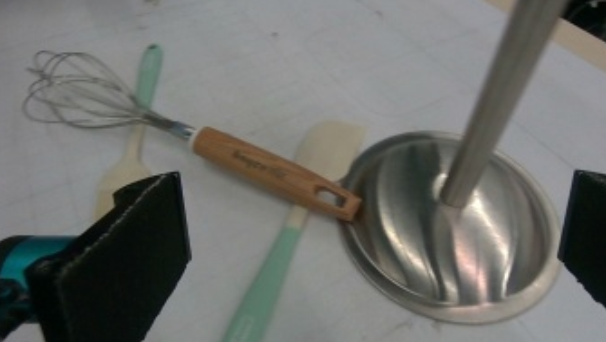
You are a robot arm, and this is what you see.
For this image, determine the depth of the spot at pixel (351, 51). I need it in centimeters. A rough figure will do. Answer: 38 cm
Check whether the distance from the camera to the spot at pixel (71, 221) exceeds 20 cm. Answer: yes
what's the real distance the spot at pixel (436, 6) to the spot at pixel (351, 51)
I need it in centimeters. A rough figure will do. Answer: 14 cm
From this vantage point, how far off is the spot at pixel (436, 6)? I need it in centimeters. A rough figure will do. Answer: 43 cm
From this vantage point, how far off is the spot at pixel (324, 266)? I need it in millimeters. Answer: 236 mm
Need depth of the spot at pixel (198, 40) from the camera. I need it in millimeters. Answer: 395 mm
